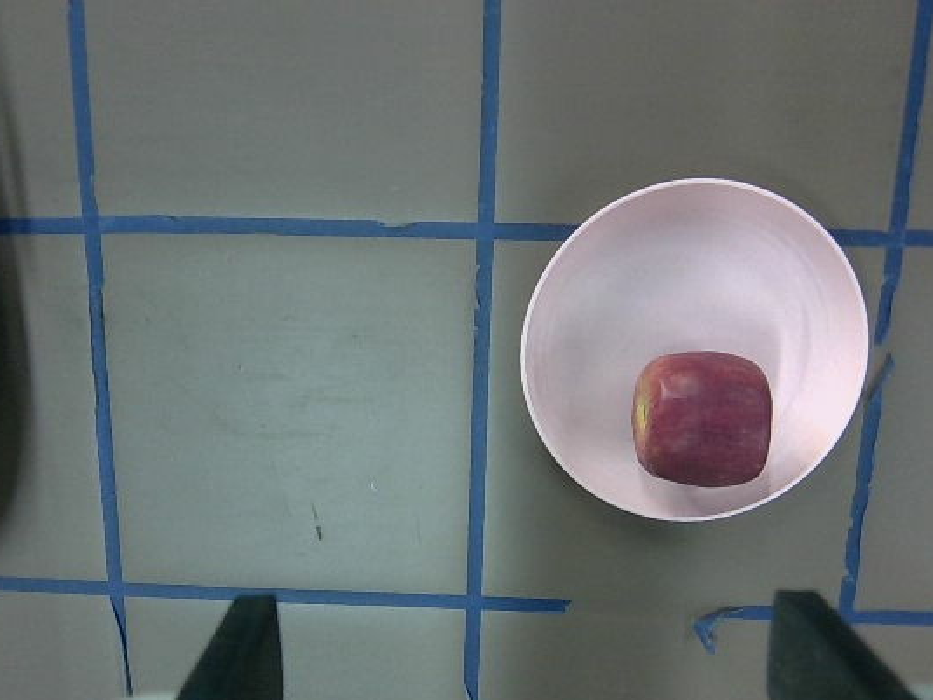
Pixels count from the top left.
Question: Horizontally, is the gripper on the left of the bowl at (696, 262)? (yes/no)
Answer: yes

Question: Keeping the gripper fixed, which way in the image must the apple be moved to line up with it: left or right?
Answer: left

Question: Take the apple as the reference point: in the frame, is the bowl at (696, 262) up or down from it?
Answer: up

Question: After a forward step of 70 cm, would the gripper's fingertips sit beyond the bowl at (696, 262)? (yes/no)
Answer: yes

